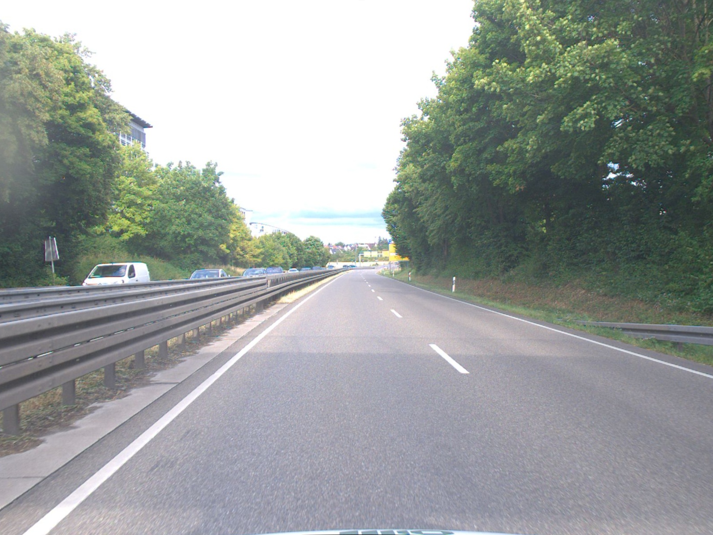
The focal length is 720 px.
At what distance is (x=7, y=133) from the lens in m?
28.0

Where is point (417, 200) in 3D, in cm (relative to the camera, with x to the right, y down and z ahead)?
(635, -666, 7497)

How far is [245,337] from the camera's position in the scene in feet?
51.3

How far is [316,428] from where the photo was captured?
269 inches

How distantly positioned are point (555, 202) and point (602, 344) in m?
20.0

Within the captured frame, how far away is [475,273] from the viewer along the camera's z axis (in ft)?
182

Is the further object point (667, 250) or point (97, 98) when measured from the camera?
point (97, 98)

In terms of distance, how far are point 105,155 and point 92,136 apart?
1.56 metres

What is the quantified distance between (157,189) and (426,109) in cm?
3845

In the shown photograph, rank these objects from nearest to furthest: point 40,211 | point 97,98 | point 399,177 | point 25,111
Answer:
point 25,111, point 40,211, point 97,98, point 399,177

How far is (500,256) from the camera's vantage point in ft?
157

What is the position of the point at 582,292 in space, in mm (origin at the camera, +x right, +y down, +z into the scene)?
(9519, 988, 30245)

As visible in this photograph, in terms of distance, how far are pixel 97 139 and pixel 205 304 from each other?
25.5 metres

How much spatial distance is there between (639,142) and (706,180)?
11.4 feet

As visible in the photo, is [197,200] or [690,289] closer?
[690,289]

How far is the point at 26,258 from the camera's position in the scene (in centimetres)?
3557

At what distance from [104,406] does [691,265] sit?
17.9 meters

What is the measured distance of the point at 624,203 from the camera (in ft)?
92.0

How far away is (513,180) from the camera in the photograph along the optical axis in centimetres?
3231

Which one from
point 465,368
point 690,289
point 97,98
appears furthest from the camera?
point 97,98

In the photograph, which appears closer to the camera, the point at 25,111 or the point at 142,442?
the point at 142,442

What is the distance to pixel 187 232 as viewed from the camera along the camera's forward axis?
72196mm

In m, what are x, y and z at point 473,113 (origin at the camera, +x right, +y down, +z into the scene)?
(5.67, -7.14, 34.84)
